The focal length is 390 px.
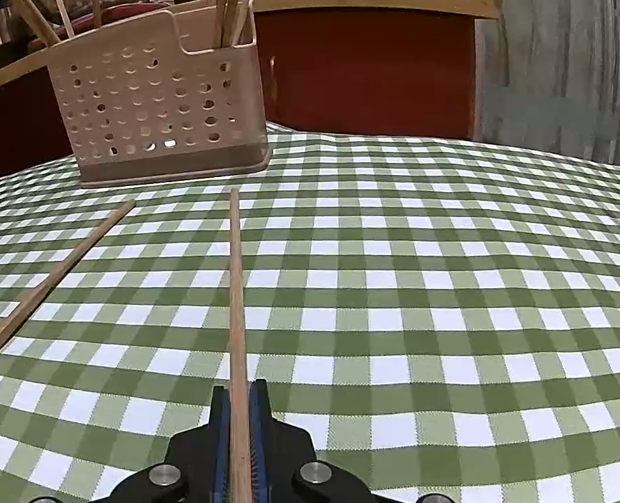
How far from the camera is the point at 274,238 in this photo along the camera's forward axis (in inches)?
8.95

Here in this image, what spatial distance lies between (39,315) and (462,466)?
0.210m

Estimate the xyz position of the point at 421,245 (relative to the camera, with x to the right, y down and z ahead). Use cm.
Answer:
(6.3, -0.4, 21.6)

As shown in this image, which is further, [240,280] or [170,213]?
[170,213]

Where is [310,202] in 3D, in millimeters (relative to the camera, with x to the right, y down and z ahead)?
(0, -33, 266)

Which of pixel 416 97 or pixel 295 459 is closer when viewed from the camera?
pixel 295 459

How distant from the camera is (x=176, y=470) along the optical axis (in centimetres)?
7.0

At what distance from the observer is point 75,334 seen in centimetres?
16.0

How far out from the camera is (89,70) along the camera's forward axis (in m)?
0.268

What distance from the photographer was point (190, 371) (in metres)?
0.142

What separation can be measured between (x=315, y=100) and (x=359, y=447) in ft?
2.018

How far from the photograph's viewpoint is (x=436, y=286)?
0.184 m

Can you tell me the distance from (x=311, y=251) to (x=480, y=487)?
5.77 inches

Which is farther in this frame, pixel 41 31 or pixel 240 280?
pixel 41 31

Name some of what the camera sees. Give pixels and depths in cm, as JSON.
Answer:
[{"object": "beige perforated utensil holder", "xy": [164, 106], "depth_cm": 28.7}]

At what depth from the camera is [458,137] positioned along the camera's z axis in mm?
642

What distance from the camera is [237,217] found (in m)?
0.242

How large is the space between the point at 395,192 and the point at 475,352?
6.05 inches
